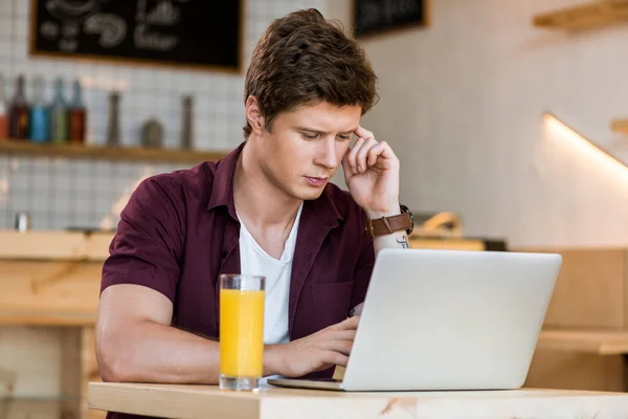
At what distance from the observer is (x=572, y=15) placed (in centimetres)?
350

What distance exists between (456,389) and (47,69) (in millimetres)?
3961

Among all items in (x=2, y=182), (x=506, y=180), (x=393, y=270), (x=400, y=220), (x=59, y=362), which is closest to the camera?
(x=393, y=270)

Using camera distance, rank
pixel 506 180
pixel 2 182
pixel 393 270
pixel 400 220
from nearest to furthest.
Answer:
pixel 393 270 → pixel 400 220 → pixel 506 180 → pixel 2 182

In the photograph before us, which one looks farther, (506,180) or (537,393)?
(506,180)

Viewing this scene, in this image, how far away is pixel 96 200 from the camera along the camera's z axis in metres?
5.00

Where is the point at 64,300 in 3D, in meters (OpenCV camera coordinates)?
(-0.77, 0.28, 3.11)

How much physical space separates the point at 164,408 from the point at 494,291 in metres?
0.45

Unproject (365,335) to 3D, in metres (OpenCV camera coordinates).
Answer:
(0.06, 0.16, 1.24)

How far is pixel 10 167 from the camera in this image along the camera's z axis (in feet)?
15.9

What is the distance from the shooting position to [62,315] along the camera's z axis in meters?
3.07

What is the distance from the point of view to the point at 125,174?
5059 millimetres

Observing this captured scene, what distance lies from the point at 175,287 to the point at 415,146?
2996mm

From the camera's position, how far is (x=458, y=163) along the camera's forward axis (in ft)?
14.1

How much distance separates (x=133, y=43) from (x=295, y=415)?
4.20 m

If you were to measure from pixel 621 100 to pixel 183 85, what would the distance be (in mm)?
2457

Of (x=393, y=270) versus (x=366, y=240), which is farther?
(x=366, y=240)

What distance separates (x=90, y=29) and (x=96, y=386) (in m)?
3.91

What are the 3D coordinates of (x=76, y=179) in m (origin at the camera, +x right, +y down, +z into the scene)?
(-1.17, -0.15, 4.97)

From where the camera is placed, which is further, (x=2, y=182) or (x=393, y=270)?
(x=2, y=182)

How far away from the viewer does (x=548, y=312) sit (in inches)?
145

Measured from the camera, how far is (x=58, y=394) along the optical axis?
3025 millimetres

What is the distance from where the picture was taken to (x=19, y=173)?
4.87 metres
